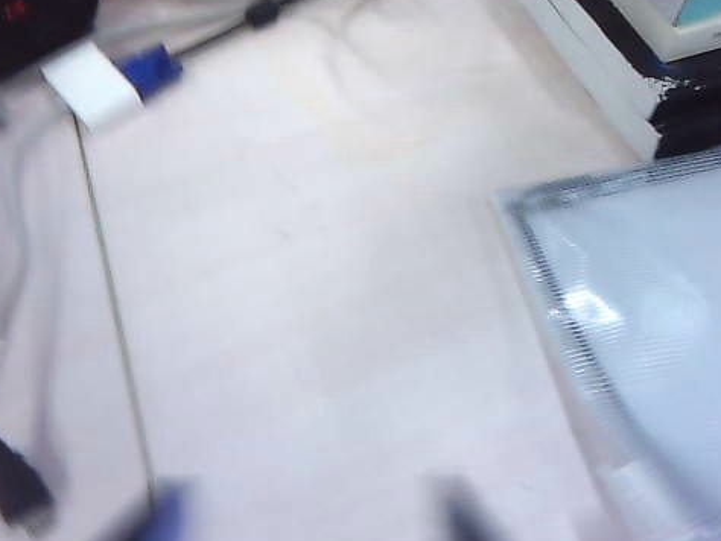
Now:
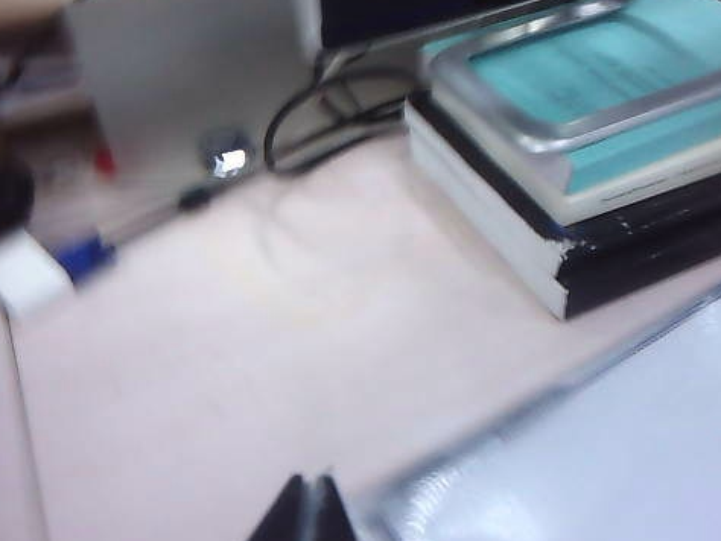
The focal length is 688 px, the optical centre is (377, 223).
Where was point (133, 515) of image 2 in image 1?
[204, 327]
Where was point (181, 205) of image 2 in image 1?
[248, 18]
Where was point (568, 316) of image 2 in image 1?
[656, 160]
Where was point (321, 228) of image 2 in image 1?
[395, 53]
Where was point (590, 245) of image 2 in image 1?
[695, 85]
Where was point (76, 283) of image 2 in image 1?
[145, 100]
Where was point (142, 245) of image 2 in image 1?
[209, 62]
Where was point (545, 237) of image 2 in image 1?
[643, 74]
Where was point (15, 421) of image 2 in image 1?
[91, 231]
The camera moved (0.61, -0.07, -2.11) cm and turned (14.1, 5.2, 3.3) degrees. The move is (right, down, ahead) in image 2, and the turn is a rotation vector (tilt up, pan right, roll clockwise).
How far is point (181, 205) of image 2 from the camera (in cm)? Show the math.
Match in image 1: (248, 18)
Lens distortion: small
Corrected for the turn = (248, 18) rotated by (-14.1, -5.2, -3.3) degrees = (182, 200)
Shift in y = 200 - 205 = -5 px, too small to triangulate
Estimated depth ≈ 52.8 cm
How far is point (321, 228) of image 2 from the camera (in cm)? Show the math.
Match in image 1: (395, 53)
Lens distortion: small
Corrected for the turn = (395, 53) rotated by (-14.1, -5.2, -3.3) degrees = (328, 227)
Shift in x = 328 - 321 = 7 px, too small to triangulate
Estimated depth ≈ 51.8 cm
